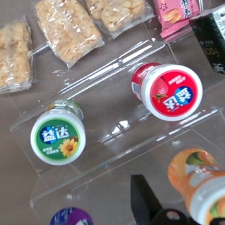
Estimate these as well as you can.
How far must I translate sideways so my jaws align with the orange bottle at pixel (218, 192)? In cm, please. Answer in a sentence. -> The sideways correction needed to align the end effector with the orange bottle at pixel (218, 192) is 11.7 cm to the right.
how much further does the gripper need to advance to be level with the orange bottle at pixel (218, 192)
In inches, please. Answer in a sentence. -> Moving straight along its axis, the tool tip reaches the level of the orange bottle at pixel (218, 192) after 1.1 in.
